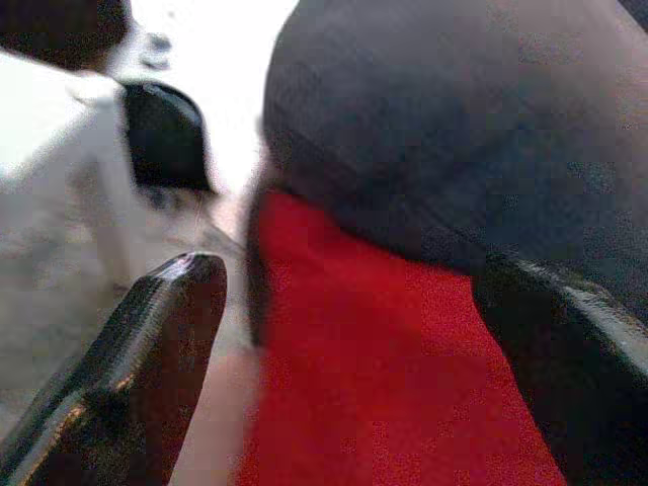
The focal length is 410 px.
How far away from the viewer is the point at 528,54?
0.460 feet

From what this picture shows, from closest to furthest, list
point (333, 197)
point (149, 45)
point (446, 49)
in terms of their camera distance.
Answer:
point (446, 49), point (333, 197), point (149, 45)

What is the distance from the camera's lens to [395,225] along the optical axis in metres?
0.16

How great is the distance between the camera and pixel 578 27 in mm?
153

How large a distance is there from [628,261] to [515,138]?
0.227ft

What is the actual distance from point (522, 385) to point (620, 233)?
0.335ft

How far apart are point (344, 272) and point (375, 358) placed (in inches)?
1.40

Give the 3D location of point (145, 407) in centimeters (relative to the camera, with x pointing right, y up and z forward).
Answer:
(-2.7, -2.5, 6.1)

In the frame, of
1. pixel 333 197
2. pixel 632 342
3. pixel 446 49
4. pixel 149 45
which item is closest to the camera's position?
pixel 632 342

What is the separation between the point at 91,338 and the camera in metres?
0.06

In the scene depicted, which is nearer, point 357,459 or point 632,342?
point 632,342

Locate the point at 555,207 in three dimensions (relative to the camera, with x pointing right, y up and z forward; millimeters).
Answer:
(83, 11, 146)

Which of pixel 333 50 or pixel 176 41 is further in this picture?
pixel 176 41

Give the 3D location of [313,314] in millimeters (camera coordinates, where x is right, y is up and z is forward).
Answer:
(-5, -32, 171)

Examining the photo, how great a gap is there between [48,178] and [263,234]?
0.926 feet

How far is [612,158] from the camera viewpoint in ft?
0.48

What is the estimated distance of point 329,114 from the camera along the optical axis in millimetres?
145

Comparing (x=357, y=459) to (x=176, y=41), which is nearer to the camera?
(x=357, y=459)

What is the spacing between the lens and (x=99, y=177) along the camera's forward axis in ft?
1.53

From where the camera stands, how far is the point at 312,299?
6.74 inches

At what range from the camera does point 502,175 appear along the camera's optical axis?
0.14 m

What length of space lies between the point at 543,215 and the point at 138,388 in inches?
5.57

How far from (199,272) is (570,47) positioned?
15.1 cm
